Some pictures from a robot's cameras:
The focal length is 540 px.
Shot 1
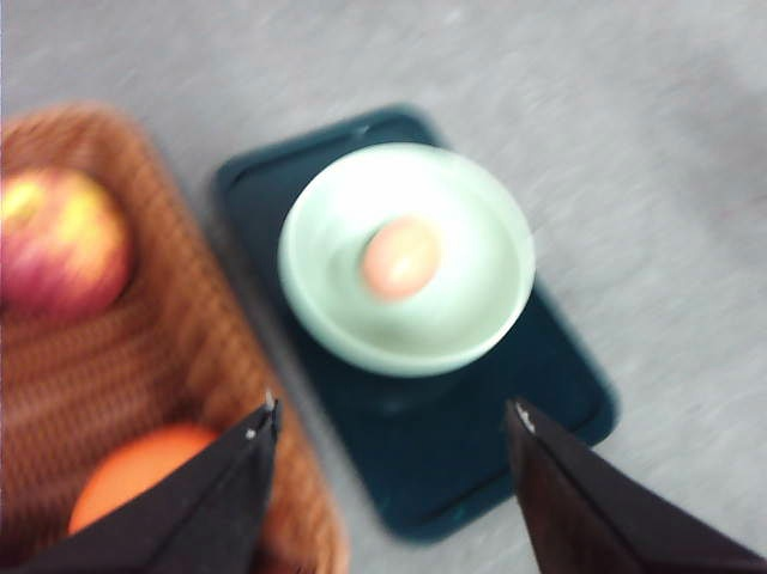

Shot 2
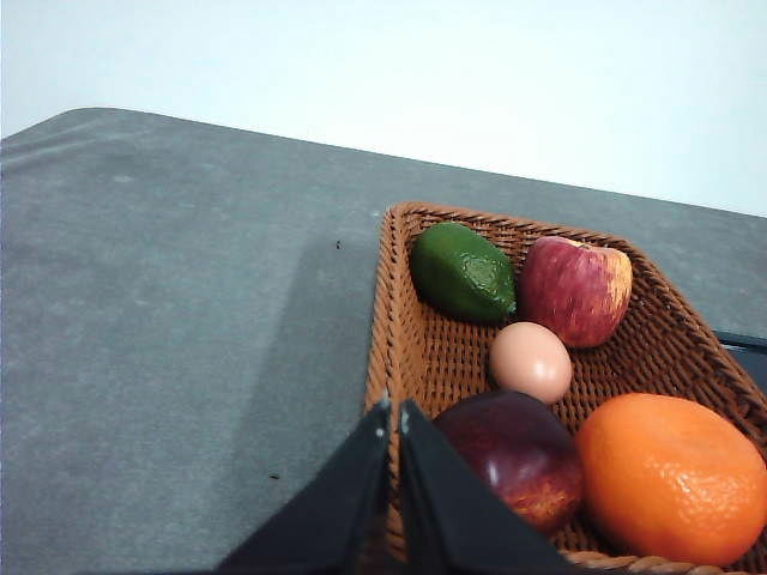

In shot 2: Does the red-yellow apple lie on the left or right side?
right

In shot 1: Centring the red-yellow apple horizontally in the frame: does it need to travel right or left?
right

